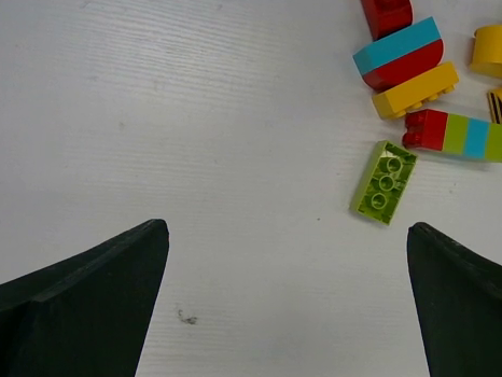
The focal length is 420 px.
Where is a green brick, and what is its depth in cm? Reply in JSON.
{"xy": [385, 181], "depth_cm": 35.1}
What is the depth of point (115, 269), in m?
0.11
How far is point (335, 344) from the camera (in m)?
0.36
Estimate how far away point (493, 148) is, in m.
0.35
